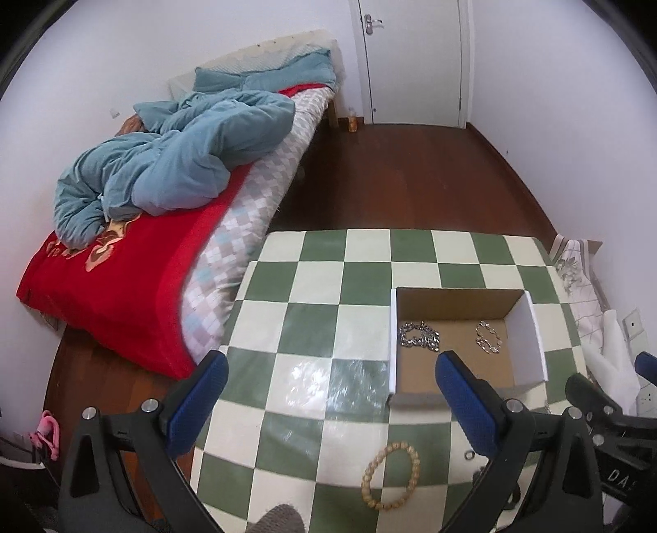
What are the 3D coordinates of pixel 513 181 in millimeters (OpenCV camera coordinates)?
(1151, -611, 1192)

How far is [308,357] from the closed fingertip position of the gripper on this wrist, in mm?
198

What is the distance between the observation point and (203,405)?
7.8cm

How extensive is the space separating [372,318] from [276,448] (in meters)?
0.21

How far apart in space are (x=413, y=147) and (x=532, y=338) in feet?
5.59

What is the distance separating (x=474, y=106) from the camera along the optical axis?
1492 millimetres

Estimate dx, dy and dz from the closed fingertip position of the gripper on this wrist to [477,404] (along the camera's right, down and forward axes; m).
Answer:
(0.050, 0.008, -0.063)

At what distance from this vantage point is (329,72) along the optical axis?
135.2 centimetres

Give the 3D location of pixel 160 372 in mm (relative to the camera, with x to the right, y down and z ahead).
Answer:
(-450, 249, 522)

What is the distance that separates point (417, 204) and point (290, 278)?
97.4cm

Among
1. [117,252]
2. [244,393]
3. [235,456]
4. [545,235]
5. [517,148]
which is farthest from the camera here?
[517,148]

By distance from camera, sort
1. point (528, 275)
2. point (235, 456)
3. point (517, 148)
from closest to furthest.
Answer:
point (235, 456) < point (528, 275) < point (517, 148)

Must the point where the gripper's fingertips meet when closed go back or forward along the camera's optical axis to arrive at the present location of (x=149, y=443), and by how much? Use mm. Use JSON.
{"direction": "back", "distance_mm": 86}

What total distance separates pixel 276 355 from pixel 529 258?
458 millimetres

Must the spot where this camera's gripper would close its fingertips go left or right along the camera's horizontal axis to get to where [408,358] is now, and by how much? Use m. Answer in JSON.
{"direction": "right", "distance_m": 0.098}

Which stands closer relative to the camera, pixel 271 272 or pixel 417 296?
pixel 417 296

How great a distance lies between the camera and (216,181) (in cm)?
46.9

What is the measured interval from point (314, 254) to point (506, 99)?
170.3cm

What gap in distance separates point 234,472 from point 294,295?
10.63 inches

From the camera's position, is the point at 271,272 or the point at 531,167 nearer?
the point at 271,272

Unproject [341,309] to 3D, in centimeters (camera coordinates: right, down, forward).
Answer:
(1.6, 4.4, 35.2)

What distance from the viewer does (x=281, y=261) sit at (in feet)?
1.39

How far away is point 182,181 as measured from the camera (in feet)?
1.39

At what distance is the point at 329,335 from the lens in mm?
331

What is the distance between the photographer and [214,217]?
18.65 inches

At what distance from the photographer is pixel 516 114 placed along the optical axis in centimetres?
95.5
